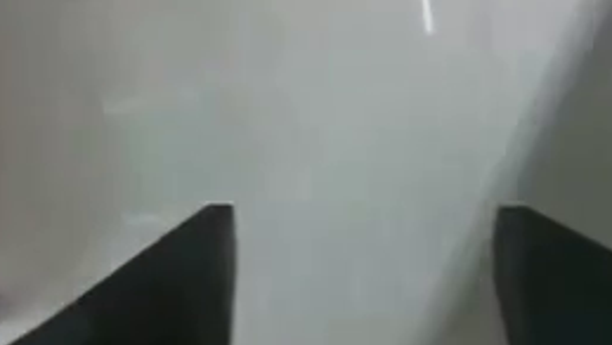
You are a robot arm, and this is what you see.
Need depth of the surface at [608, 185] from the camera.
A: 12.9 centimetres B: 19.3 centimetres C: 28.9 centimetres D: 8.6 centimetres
B
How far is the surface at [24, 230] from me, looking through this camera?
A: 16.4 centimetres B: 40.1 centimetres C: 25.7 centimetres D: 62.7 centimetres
C
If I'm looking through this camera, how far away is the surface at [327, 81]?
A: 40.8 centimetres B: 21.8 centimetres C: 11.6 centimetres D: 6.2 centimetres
B
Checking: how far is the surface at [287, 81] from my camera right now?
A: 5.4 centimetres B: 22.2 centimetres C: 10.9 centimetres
B
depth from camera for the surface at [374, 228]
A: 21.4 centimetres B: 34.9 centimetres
A
